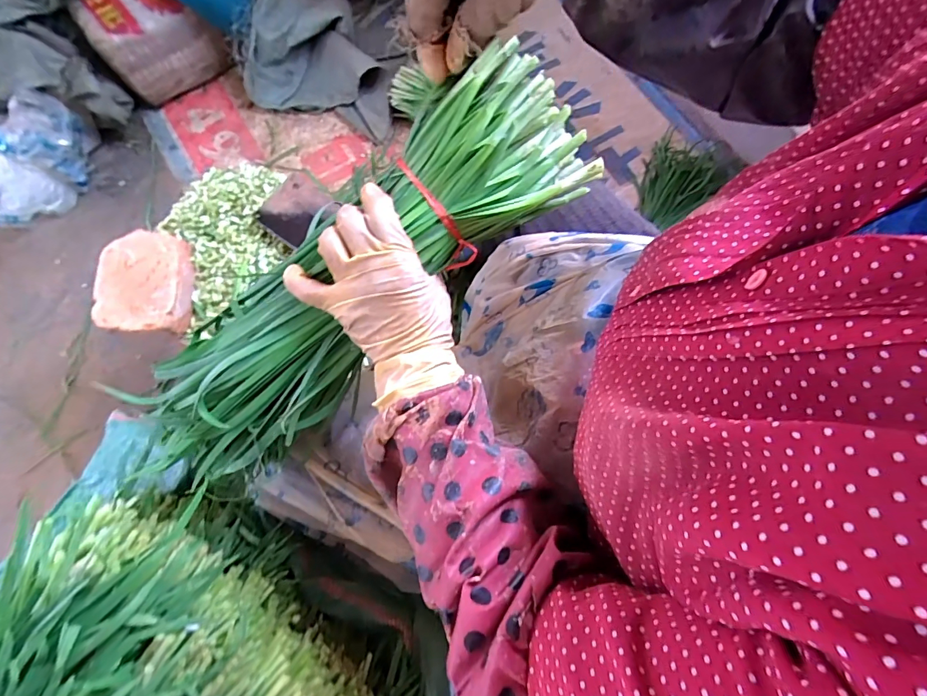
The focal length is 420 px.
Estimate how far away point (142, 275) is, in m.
0.597
